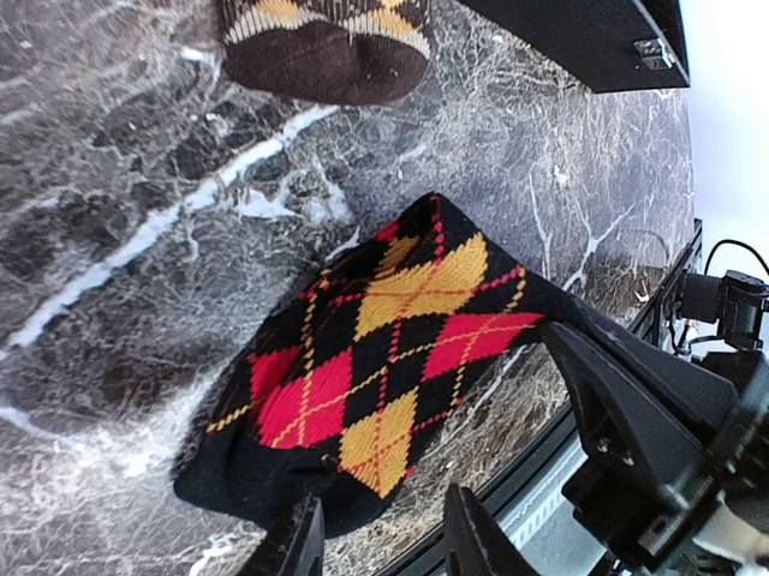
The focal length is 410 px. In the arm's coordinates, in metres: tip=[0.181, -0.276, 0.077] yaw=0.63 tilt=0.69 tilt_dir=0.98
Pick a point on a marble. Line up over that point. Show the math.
Marble: at (172, 197)
Spot straight below the gripper: (284, 421)
Gap right in the picture ≈ -0.027 m
Gap up in the picture ≈ 0.078 m
Picture right, in the arm's axes = (cos(yaw), sin(yaw)) = (cos(0.63), sin(0.63)) = (0.808, 0.589)
Picture up, in the arm's axes = (-sin(yaw), cos(yaw)) = (-0.589, 0.808)
Move = gap right · picture right + gap up · picture up = -0.027 · (0.808, 0.589) + 0.078 · (-0.589, 0.808) = (-0.068, 0.047) m
Goal = tip + move = (0.181, -0.276) + (-0.068, 0.047) = (0.113, -0.229) m
Length of the move = √((-0.068)² + 0.047²) = 0.083 m
Lined up before the move (within 0.02 m)? 0.083 ≥ 0.02, so no
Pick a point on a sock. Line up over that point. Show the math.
Sock: at (353, 53)
Spot straight below the gripper: (284, 421)
Gap right in the picture ≈ 0.032 m
Gap up in the picture ≈ 0.127 m
Picture right, in the arm's axes = (cos(yaw), sin(yaw)) = (cos(0.63), sin(0.63)) = (0.808, 0.589)
Picture up, in the arm's axes = (-sin(yaw), cos(yaw)) = (-0.589, 0.808)
Move = gap right · picture right + gap up · picture up = 0.032 · (0.808, 0.589) + 0.127 · (-0.589, 0.808) = (-0.049, 0.121) m
Goal = tip + move = (0.181, -0.276) + (-0.049, 0.121) = (0.132, -0.155) m
Length of the move = √((-0.049)² + 0.121²) = 0.131 m
Lined up before the move (within 0.02 m)? 0.131 ≥ 0.02, so no
